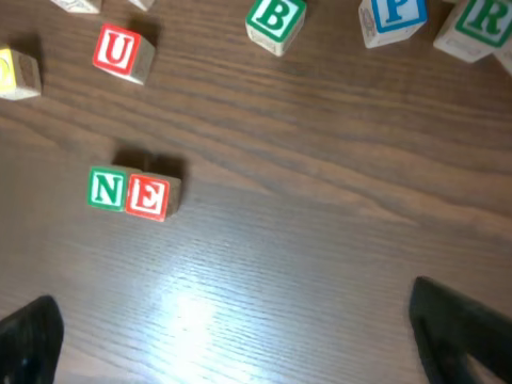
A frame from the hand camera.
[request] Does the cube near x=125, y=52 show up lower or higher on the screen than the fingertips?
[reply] higher
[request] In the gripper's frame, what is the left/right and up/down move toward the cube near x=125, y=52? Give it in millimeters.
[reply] 71 to the left / 58 up
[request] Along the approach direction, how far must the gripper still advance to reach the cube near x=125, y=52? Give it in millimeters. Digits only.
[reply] 188
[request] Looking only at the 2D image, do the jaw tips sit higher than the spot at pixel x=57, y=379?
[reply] yes
